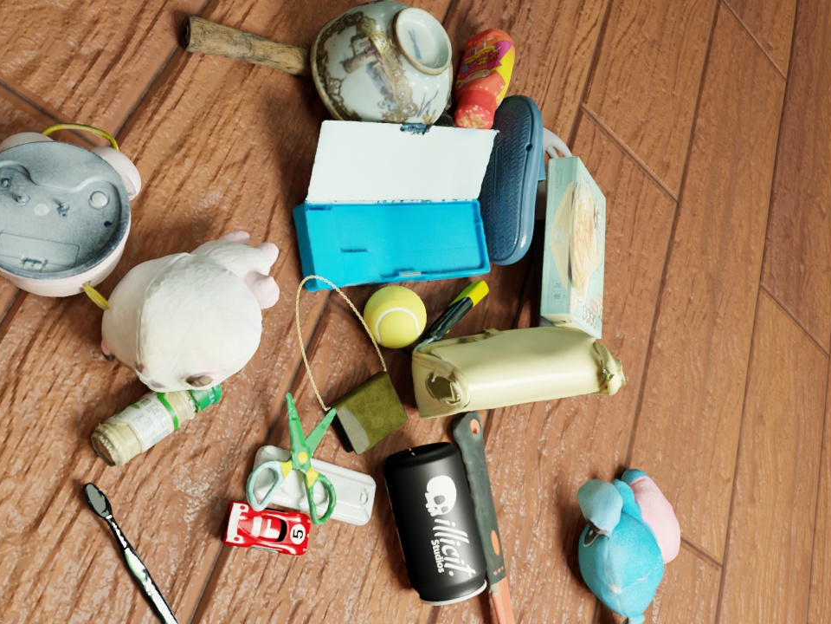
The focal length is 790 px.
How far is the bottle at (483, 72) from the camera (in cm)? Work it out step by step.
Edge pixels: (496, 28), (469, 128)
Physical size across the view ≈ 12.7 cm
Size in pixels = √((496 − 469)² + (128 − 28)²) = 104 px
Depth = focal length × physical size ÷ size in pixels = 790 × 12.7 ÷ 104 = 96.5 cm
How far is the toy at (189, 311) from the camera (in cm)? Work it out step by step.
Edge pixels: (108, 300), (278, 300)
Physical size across the view ≈ 14.4 cm
Size in pixels = 278 − 108 = 170 px
Depth = focal length × physical size ÷ size in pixels = 790 × 14.4 ÷ 170 = 66.9 cm
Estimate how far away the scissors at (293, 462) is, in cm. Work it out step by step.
Edge pixels: (288, 392), (320, 524)
Physical size across the view ≈ 12.4 cm
Size in pixels = √((320 − 288)² + (524 − 392)²) = 136 px
Depth = focal length × physical size ÷ size in pixels = 790 × 12.4 ÷ 136 = 72.0 cm
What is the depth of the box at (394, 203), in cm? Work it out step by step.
Edge pixels: (292, 215), (481, 215)
Physical size across the view ≈ 20.5 cm
Size in pixels = 481 − 292 = 189 px
Depth = focal length × physical size ÷ size in pixels = 790 × 20.5 ÷ 189 = 85.7 cm
